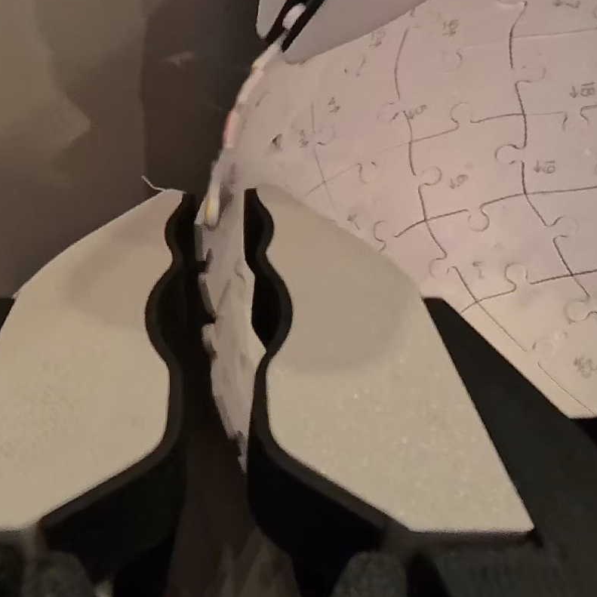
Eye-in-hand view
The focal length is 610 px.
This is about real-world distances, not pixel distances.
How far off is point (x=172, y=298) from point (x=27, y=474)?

About 1.6 inches

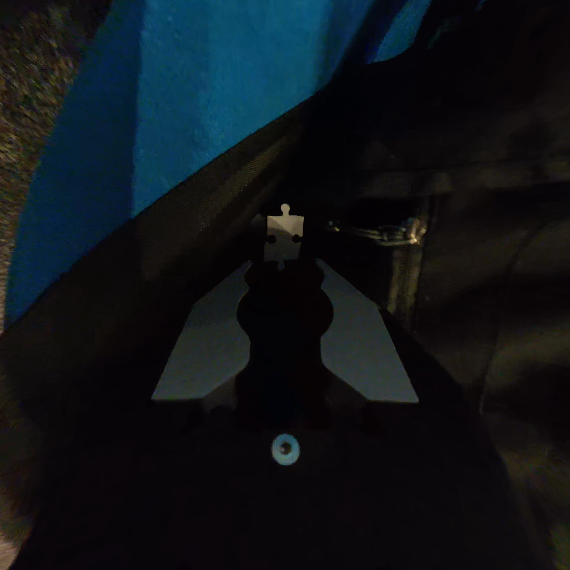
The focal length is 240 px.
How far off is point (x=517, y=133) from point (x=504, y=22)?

About 1.3 inches

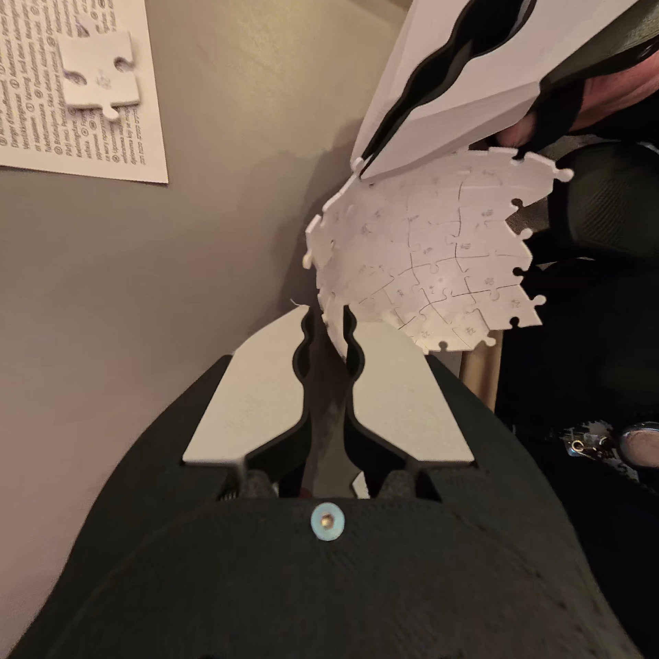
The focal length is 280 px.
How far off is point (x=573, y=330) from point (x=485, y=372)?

About 2.8 inches

